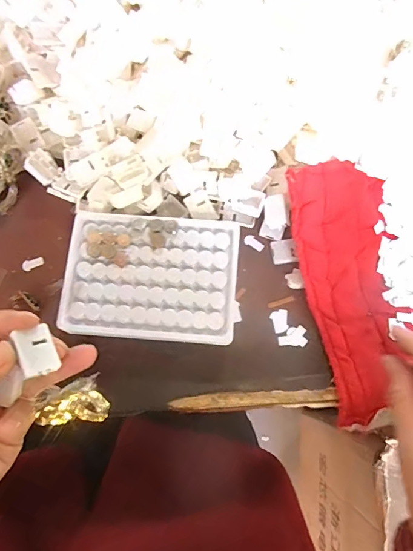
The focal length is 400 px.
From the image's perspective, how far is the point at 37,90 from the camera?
0.323 m

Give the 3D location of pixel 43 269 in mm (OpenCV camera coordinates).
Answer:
(-138, -5, 336)

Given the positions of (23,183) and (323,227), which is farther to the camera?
(23,183)

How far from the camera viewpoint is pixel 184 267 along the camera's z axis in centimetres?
30.6

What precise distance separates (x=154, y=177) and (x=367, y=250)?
0.183 m

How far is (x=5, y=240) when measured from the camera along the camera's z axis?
0.338 metres

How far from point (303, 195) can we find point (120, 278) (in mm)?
154

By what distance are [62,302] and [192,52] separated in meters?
0.223

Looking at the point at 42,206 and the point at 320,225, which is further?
the point at 42,206

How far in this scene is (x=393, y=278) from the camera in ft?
1.048

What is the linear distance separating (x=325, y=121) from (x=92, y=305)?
0.240 metres

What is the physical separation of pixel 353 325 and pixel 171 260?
152mm

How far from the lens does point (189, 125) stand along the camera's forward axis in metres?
0.323

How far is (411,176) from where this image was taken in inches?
13.21

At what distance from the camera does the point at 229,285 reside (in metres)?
0.302

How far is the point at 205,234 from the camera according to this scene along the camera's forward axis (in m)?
0.314

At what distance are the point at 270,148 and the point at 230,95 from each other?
0.054 m

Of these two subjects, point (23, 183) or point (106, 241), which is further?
point (23, 183)

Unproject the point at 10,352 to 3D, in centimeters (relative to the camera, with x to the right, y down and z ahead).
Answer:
(-10.3, 4.1, 20.8)

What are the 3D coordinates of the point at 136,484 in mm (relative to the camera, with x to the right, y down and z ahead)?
(-72, 214, 407)

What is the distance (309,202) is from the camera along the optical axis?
12.01 inches
